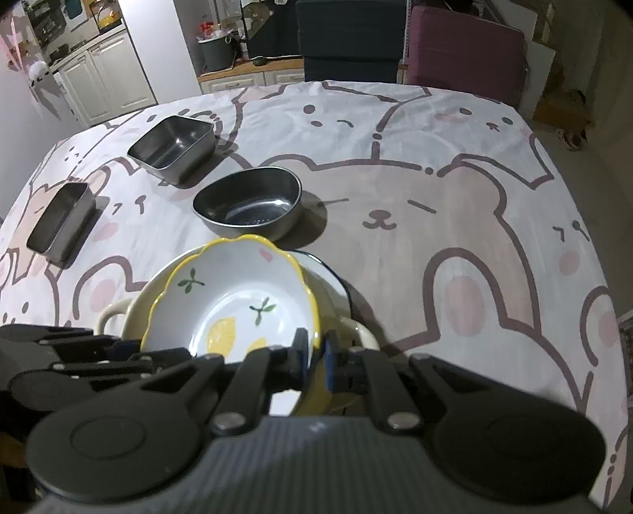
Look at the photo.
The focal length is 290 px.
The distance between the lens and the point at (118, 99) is 71 inches.
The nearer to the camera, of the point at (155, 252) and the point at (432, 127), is the point at (155, 252).
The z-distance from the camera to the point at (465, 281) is 10 inches.
